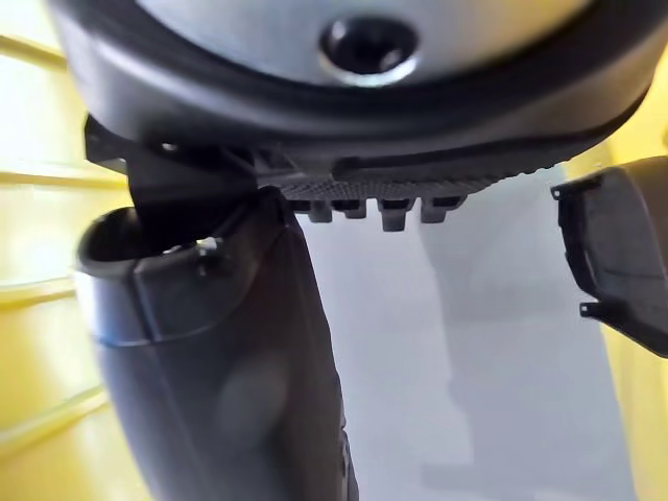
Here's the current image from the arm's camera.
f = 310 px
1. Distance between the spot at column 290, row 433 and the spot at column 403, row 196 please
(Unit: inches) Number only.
2.7
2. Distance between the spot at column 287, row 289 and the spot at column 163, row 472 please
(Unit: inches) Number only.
1.7
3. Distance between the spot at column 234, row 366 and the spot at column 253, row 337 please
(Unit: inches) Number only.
0.2
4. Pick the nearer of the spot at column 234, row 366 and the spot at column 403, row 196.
spot at column 234, row 366
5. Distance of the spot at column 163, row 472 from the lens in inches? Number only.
2.4
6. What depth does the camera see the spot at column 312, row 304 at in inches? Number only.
3.1
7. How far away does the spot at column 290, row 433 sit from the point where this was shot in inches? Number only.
2.7
